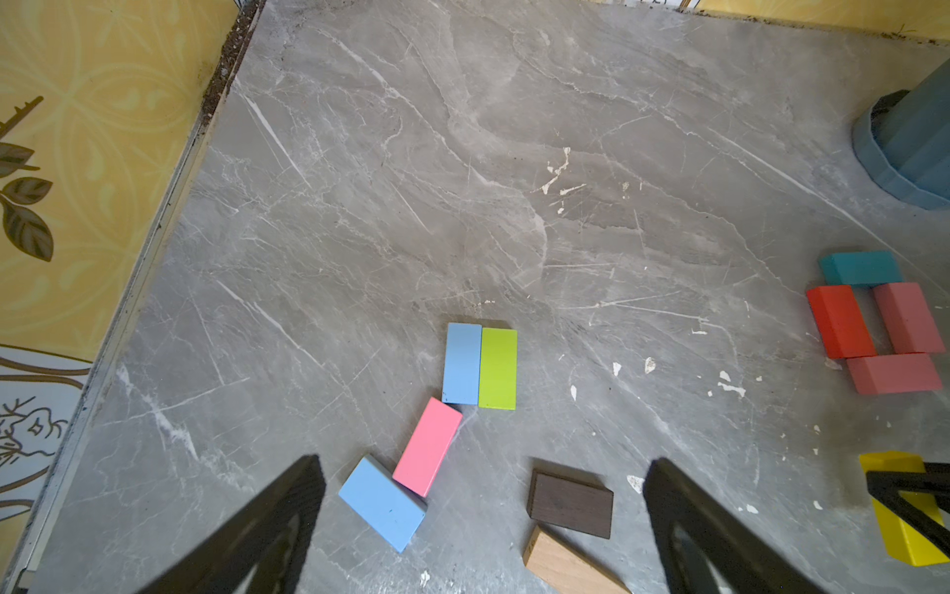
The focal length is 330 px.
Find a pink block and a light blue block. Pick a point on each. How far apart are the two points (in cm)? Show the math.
Pink block: at (433, 434), depth ~ 25.4 cm
Light blue block: at (377, 498), depth ~ 24.1 cm
Offset in the image plane ~ 5.5 cm
Depth offset = 25.4 - 24.1 = 1.3 cm
Total distance = sqrt(offset in the image plane**2 + depth offset**2) = sqrt(5.5**2 + 1.3**2) = 5.7 cm
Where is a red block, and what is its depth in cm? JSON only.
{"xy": [846, 337], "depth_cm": 29.2}
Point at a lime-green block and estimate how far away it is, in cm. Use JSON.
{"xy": [499, 341], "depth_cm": 27.7}
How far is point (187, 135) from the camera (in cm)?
37.4
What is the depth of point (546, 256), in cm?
31.8
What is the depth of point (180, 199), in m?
0.321
